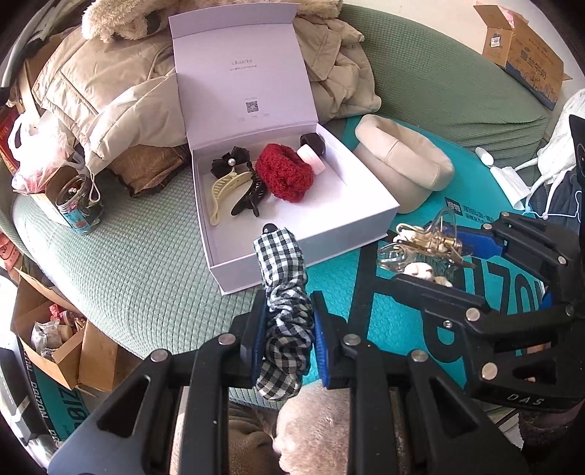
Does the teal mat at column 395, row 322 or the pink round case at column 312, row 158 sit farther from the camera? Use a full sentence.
Of the teal mat at column 395, row 322 and the pink round case at column 312, row 158, the one sitting further away is the pink round case.

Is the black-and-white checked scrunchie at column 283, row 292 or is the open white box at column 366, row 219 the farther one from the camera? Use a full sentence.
Between the open white box at column 366, row 219 and the black-and-white checked scrunchie at column 283, row 292, the one that lies farther from the camera is the open white box.

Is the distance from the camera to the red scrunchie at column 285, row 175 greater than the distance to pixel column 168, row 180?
no

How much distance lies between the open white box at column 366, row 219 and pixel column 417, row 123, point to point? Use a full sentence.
The segment joining the open white box at column 366, row 219 and pixel column 417, row 123 has a length of 55.9 cm.

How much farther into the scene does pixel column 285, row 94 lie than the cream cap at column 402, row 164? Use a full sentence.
Compared with the cream cap at column 402, row 164, pixel column 285, row 94 is farther from the lens by 4.5 cm.

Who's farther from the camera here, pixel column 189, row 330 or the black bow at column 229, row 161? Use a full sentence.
Out of pixel column 189, row 330 and the black bow at column 229, row 161, the one further from the camera is the black bow at column 229, row 161.

